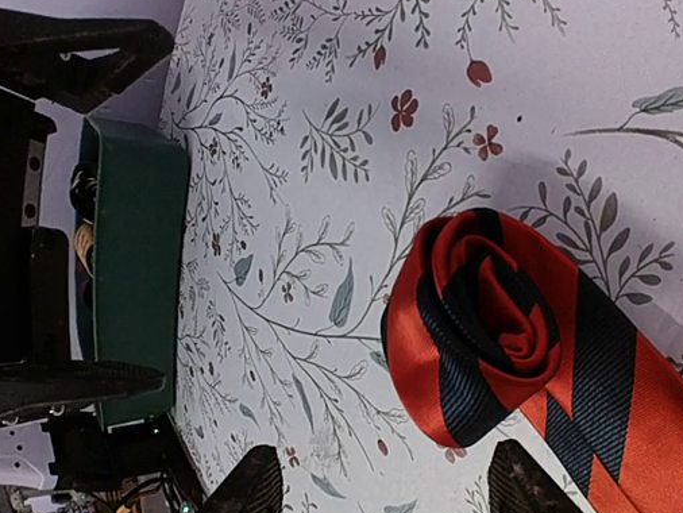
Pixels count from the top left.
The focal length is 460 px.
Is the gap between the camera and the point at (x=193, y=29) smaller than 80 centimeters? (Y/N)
Y
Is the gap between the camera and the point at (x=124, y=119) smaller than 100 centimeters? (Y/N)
Y
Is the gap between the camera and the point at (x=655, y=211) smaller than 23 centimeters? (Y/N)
Y
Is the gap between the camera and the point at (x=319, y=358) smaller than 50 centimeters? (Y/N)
Y
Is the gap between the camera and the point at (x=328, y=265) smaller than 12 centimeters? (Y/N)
N
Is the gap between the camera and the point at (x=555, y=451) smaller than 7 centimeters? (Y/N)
N
